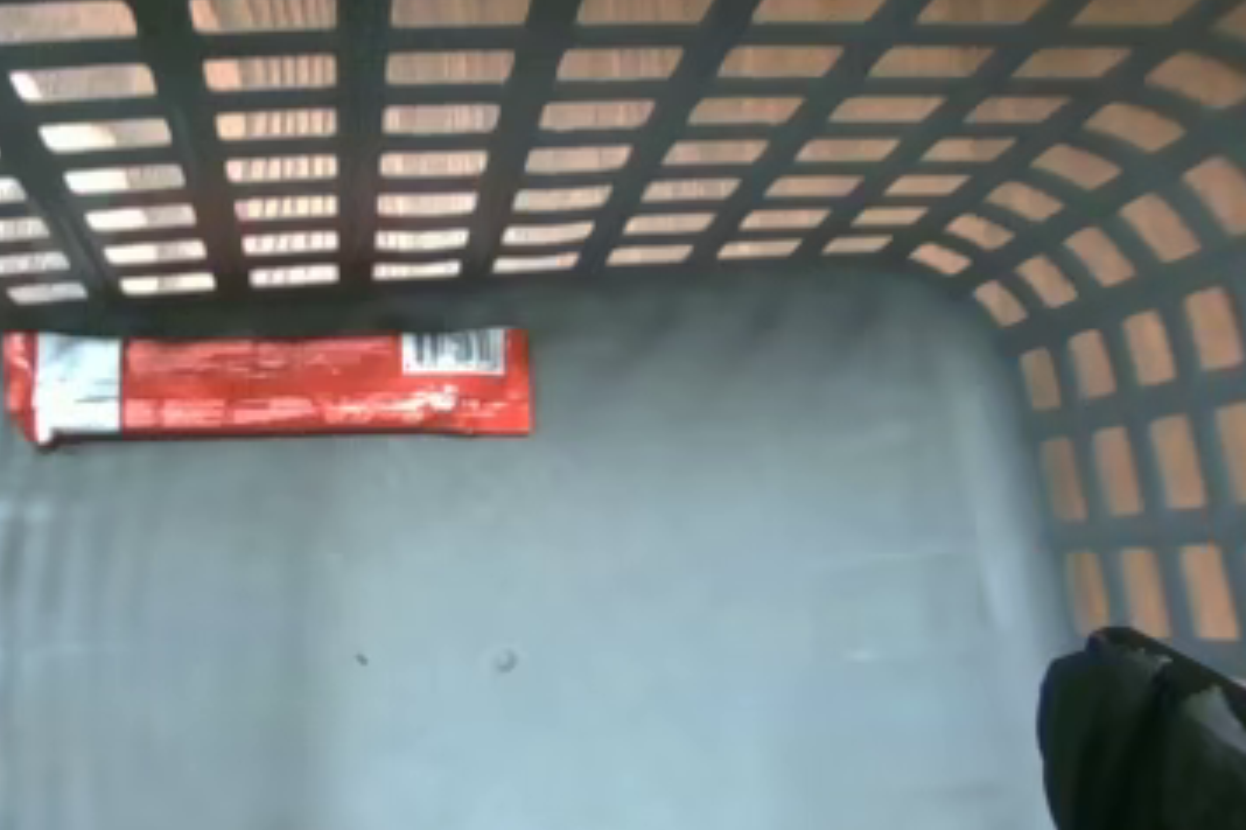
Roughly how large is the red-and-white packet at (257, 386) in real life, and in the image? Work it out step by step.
True span ≈ 15.5 cm
Edges: (5, 388), (530, 384)
Span in the image = √((530 − 5)² + (388 − 384)²) = 525 px
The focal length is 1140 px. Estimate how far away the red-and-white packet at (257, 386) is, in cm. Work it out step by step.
Depth = focal length × true span ÷ span in the image = 1140 × 15.5 ÷ 525 = 33.7 cm
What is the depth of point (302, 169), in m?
0.272
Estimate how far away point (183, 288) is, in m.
0.332
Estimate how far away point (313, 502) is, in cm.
34.4
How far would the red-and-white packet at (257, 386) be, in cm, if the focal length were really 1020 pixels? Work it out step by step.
Depth = focal length × true span ÷ span in the image = 1020 × 15.5 ÷ 525 = 30.1 cm
